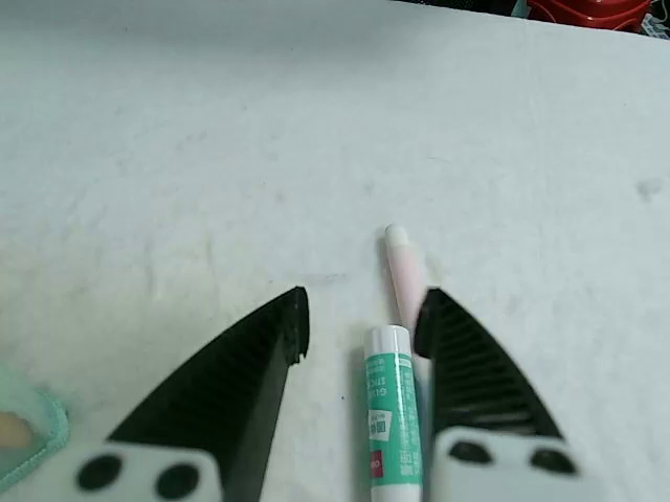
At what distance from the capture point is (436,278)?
11.94 inches

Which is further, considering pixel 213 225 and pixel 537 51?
pixel 537 51

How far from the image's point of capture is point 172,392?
3.64 inches

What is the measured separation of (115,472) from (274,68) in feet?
1.289

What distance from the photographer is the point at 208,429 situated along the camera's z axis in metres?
0.085

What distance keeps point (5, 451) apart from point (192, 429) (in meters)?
0.204

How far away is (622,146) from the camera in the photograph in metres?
0.396

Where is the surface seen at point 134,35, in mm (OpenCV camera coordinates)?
(-188, -193, 423)

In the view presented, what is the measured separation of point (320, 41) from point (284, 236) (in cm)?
23.0

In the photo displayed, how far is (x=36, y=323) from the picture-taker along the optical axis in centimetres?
26.4

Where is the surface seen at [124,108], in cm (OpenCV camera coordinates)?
(-17.2, -11.1, 36.8)

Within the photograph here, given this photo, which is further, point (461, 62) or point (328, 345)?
point (461, 62)

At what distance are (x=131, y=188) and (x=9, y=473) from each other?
0.181 metres

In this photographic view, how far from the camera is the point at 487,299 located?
0.298 m

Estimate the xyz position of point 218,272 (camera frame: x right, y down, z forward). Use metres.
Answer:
(-0.079, 0.013, 0.292)

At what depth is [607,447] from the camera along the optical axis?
0.250m

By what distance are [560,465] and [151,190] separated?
1.008 feet

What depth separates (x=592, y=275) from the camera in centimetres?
31.5

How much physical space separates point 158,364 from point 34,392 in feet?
0.199

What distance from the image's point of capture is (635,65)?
0.470m

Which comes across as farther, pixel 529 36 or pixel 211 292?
pixel 529 36
